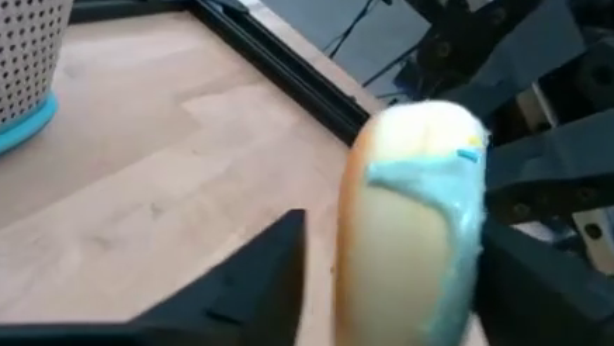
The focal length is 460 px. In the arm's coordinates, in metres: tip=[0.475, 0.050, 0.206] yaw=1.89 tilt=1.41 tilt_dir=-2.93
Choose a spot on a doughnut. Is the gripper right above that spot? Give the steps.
Doughnut: pixel (413, 232)
Where the gripper would land: below the image
Error right in the image ≈ -0.008 m
Error up in the image ≈ -0.025 m (as if seen from straight overhead; perspective puts the point's pixel above the landing spot)
Image right, in the arm's axes = (cos(yaw), sin(yaw)) = (cos(1.89), sin(1.89)) = (-0.314, 0.949)
Image up, in the arm's axes = (-sin(yaw), cos(yaw)) = (-0.949, -0.314)
Move = error right × image right + error up × image up = -0.008 × (-0.314, 0.949) + (-0.025) × (-0.949, -0.314) = (0.026, 0.000) m
Goal = tip + move = (0.475, 0.050) + (0.026, 0.000) = (0.501, 0.050) m
Length of the move = √(0.026² + 0.000²) = 0.026 m
Lined up (within 0.02 m)? 0.026 ≥ 0.02, so no
